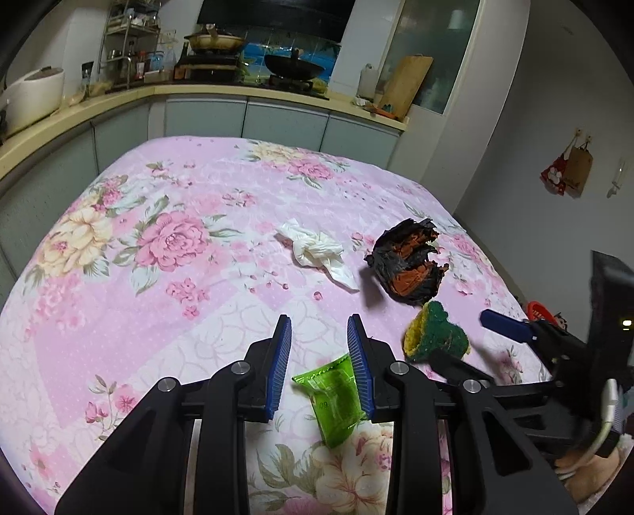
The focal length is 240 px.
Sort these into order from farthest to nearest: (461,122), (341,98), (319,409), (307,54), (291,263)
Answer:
1. (341,98)
2. (307,54)
3. (461,122)
4. (291,263)
5. (319,409)

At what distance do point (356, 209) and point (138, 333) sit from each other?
0.297 meters

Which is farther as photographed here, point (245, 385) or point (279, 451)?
point (279, 451)

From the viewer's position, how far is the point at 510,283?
5.381 feet

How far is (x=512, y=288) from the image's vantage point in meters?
1.601

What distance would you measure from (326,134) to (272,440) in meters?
1.119

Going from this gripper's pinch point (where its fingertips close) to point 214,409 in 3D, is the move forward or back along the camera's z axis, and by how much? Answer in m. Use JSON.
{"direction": "back", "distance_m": 0.074}

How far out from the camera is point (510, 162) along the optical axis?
1.543 m

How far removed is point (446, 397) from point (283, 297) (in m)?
0.148

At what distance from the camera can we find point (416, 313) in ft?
0.722

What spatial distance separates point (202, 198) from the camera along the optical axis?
0.261m

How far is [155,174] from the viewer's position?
0.882 feet

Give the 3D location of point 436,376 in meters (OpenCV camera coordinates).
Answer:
(0.099, 0.093, 0.169)

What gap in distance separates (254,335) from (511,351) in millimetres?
275

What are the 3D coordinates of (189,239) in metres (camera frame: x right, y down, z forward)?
(-0.120, -0.022, 0.209)

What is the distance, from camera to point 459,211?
2243mm

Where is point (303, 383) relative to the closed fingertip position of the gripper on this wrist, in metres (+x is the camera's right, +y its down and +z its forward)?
(-0.008, 0.039, 0.008)

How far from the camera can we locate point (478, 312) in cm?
24.0

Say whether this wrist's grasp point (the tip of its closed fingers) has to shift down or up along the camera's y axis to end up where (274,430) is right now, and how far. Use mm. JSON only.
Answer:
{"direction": "down", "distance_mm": 62}

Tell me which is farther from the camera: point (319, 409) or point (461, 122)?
point (461, 122)

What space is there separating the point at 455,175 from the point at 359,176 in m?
0.800

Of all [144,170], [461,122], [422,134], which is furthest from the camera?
[422,134]

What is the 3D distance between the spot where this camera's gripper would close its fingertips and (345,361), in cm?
4.0

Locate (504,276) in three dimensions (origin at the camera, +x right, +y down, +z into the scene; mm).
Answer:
(1674, 116, 1701)

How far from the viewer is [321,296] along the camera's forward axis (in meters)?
0.207

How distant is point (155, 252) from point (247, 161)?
23.7 centimetres

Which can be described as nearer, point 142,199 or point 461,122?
point 142,199
